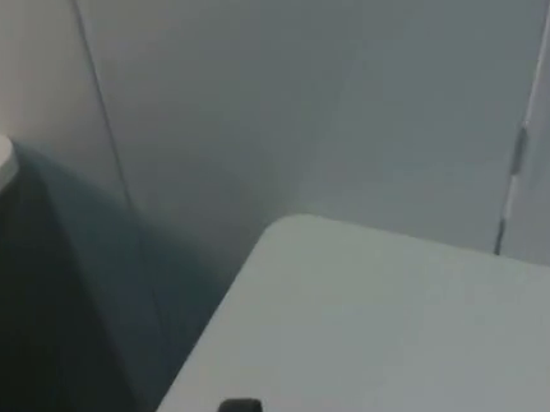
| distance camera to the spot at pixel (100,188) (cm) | 82.0 |
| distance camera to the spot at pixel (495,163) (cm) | 61.6 |
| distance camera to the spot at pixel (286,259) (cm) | 71.6 |
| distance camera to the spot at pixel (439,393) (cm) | 60.0 |
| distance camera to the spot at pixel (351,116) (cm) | 63.7 |
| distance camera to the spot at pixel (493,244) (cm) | 67.4 |
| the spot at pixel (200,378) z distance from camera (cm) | 62.7 |
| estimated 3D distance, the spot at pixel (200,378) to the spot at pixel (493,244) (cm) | 27.4 |
